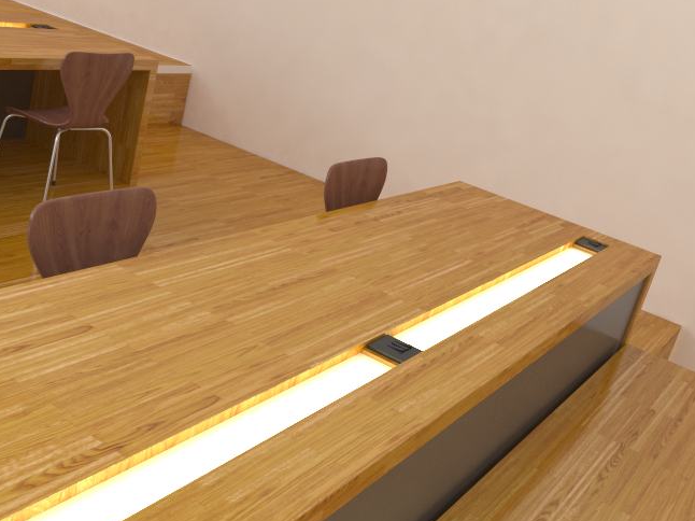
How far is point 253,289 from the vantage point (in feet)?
6.67

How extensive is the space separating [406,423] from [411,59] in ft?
12.2

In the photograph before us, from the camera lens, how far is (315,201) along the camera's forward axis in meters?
5.04

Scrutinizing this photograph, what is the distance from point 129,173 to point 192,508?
342 centimetres

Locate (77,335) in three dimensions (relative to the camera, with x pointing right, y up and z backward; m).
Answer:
(-0.47, -0.13, -1.63)

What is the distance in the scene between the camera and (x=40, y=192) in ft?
13.4

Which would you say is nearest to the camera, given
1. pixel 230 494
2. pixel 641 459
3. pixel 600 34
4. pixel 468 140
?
pixel 230 494

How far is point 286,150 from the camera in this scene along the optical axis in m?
5.57

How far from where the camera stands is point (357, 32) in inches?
205

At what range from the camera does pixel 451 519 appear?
1975 millimetres

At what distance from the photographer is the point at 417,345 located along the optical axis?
2034 mm

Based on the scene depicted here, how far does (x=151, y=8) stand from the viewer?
5890 millimetres

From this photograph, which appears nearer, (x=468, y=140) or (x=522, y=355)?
(x=522, y=355)

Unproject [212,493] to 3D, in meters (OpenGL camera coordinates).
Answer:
(-0.19, -0.32, -1.30)

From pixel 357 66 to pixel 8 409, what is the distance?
4130mm

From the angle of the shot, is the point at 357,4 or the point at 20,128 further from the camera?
the point at 357,4

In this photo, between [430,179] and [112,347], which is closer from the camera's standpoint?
[112,347]

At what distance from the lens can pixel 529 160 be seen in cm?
486

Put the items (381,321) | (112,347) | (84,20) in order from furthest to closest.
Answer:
(84,20)
(381,321)
(112,347)

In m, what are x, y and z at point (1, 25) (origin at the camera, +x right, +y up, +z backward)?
(-1.57, 1.07, -4.28)

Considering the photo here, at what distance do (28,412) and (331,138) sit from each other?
13.6 ft

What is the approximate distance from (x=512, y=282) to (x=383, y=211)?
0.48 metres

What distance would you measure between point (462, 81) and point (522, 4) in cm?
48
